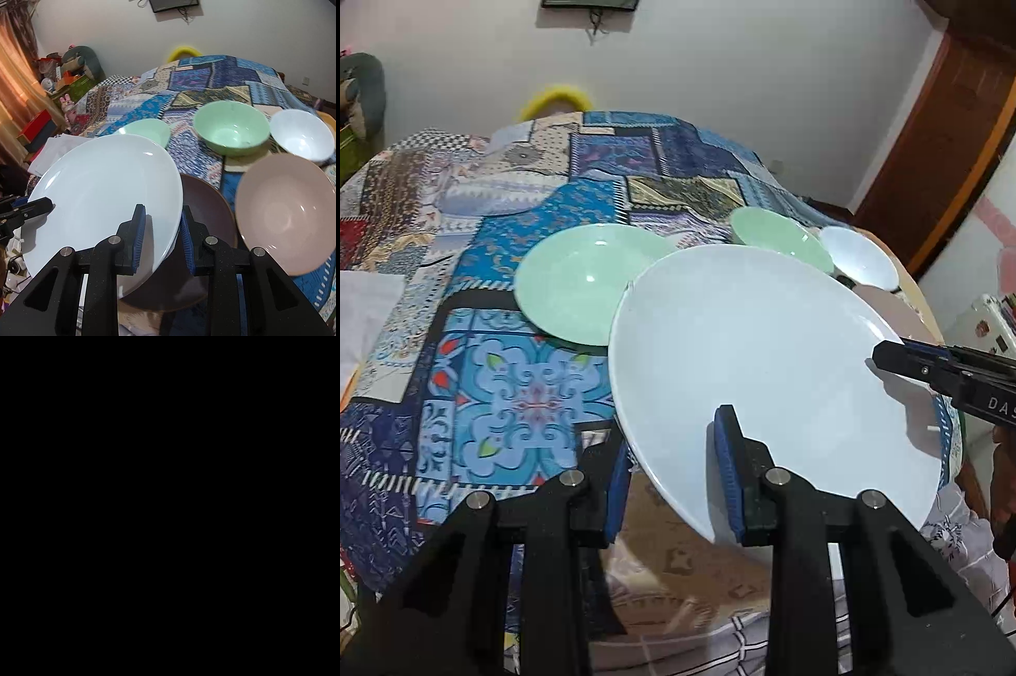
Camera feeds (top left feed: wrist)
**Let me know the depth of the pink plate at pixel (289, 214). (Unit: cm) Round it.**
approximately 17 centimetres

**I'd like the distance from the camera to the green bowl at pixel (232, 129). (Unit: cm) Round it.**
approximately 31 centimetres

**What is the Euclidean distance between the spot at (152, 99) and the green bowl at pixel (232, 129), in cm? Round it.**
approximately 30 centimetres

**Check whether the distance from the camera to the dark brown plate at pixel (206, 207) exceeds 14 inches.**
no

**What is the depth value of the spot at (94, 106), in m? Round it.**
approximately 0.89 metres

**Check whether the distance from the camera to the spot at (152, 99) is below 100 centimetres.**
yes

